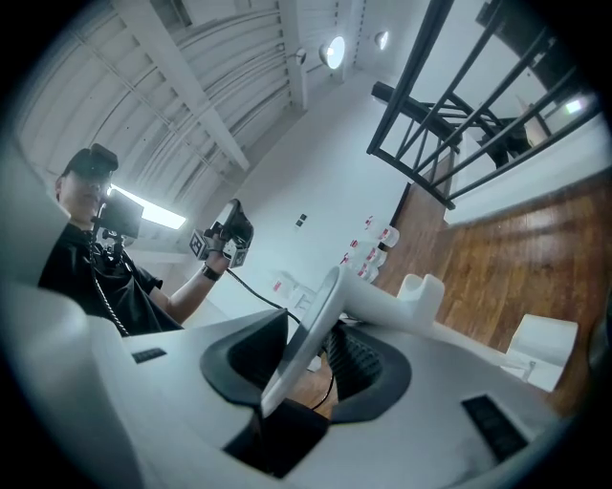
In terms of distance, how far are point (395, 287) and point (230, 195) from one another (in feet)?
9.112

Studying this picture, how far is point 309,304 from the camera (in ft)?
6.092

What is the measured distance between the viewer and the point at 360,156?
90.36 inches

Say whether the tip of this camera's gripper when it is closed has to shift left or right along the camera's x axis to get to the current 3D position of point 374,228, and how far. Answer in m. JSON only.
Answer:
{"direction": "right", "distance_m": 0.961}

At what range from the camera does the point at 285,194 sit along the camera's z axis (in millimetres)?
2302

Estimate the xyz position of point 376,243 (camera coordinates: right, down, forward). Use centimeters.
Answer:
(109.9, 0.8, 213.6)

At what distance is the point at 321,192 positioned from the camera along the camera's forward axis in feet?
7.509

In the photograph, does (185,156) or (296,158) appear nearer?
(185,156)

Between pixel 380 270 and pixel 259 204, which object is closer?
pixel 380 270

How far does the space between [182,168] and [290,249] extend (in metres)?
2.000

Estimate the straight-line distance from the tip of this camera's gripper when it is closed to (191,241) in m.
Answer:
0.397

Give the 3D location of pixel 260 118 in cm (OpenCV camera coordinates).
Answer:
(-83.0, -224.2, 205.9)

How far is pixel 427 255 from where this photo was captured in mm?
1064

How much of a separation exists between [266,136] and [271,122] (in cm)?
32.0

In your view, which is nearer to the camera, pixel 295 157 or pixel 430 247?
pixel 430 247

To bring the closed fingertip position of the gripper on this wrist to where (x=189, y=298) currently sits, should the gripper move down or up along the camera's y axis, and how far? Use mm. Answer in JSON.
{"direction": "down", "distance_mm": 100}

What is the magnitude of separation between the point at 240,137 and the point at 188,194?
1.277 metres

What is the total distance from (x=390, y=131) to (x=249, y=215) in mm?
3295

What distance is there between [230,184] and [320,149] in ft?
5.705

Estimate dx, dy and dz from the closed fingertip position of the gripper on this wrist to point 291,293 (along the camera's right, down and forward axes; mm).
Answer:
(-204, 652, 1803)

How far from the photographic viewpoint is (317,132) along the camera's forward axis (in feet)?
7.713

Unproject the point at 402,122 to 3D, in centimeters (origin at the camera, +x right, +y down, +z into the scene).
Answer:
(215.2, -270.5, 230.8)

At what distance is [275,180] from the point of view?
2315mm

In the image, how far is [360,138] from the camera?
2.315m

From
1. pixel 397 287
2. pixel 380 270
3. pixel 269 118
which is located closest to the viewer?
pixel 397 287

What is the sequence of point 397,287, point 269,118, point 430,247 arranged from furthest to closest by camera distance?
1. point 269,118
2. point 397,287
3. point 430,247

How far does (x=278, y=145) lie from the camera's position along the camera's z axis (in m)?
2.349
